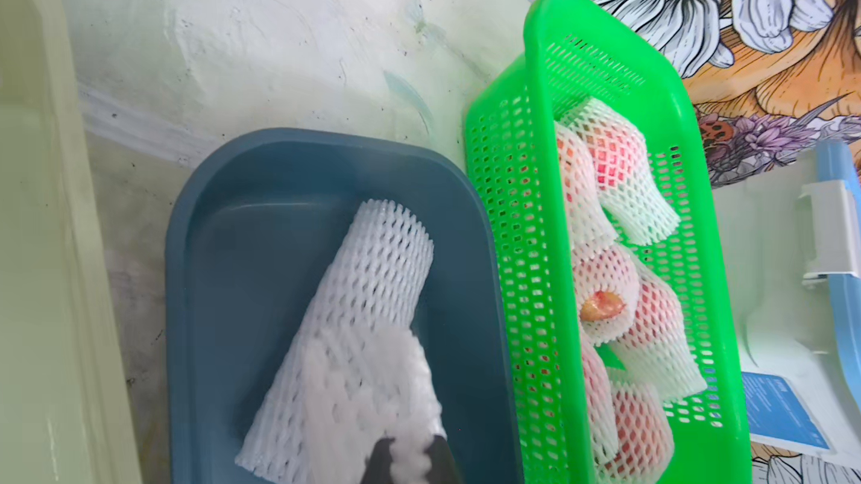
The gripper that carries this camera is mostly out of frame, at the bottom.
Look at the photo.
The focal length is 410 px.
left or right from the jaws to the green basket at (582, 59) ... right
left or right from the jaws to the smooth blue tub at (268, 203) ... left
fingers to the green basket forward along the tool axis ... 284 mm
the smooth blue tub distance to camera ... 218 mm
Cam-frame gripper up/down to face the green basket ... up
